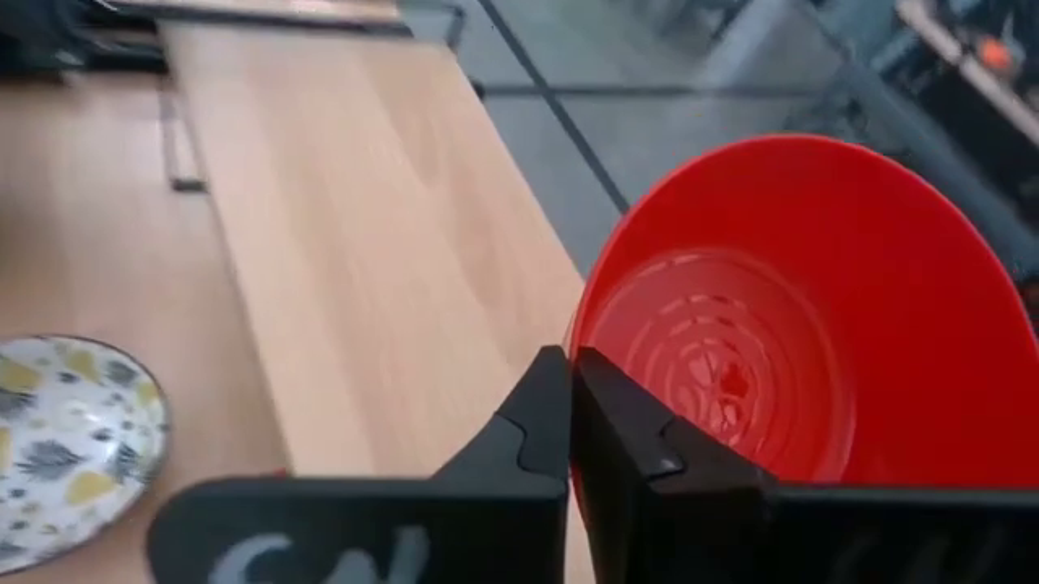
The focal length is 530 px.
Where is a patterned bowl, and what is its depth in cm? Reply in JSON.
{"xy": [85, 412], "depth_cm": 31.4}
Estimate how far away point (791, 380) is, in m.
0.15
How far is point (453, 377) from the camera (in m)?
0.29
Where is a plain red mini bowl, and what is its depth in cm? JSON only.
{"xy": [802, 302], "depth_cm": 15.6}
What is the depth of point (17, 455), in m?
0.29
